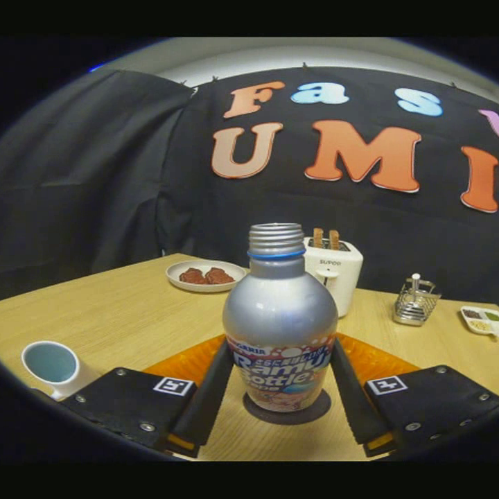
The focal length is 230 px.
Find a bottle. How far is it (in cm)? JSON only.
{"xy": [280, 310], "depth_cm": 10.4}
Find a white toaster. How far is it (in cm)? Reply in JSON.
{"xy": [333, 264], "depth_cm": 38.5}
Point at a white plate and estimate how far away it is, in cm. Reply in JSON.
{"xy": [233, 271], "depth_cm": 63.0}
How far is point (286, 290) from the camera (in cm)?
10.9
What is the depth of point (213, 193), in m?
0.81
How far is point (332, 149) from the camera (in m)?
0.61
